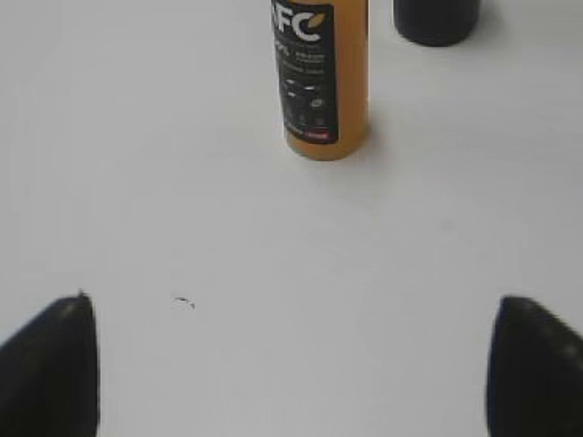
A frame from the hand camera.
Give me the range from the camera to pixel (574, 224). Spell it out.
Four hundred thirty-seven millimetres.
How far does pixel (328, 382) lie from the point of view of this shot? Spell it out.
Three hundred eighty-three millimetres.
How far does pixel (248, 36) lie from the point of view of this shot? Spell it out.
Five hundred fifty-eight millimetres.
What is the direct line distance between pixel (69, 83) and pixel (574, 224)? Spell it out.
Three hundred forty-two millimetres.
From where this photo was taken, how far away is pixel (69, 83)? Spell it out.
Five hundred thirty-one millimetres.
